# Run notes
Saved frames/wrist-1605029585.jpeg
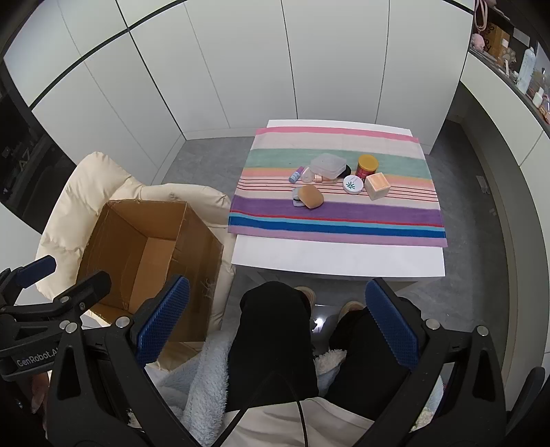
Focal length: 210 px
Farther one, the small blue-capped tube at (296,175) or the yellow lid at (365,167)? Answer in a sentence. The small blue-capped tube is further away.
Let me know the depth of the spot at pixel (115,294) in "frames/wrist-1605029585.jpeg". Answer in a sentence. It's roughly 46.7 centimeters from the lens.
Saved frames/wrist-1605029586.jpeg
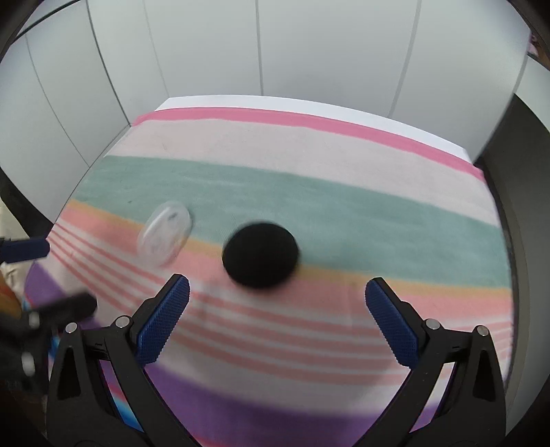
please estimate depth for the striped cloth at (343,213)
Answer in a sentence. The striped cloth at (343,213) sits about 15.8 centimeters away.
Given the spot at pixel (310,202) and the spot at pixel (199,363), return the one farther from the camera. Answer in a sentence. The spot at pixel (310,202) is the more distant one.
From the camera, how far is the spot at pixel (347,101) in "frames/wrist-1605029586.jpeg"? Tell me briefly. Close to 60.6 centimeters.
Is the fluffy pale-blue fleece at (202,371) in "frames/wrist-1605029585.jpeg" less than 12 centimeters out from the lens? no
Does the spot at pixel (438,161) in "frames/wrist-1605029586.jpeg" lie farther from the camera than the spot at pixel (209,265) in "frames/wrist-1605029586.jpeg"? yes
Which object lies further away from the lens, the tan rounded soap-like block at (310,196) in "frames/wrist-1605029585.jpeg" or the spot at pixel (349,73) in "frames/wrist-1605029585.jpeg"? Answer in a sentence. The spot at pixel (349,73) in "frames/wrist-1605029585.jpeg" is farther.
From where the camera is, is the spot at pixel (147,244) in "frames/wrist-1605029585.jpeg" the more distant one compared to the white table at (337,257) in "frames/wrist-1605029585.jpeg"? yes
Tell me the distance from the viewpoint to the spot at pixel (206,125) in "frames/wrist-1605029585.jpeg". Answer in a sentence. It's about 132.0 centimeters away.
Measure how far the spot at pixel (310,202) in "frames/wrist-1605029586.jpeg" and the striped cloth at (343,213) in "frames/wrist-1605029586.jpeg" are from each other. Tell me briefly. Estimated: 2.8 centimeters.
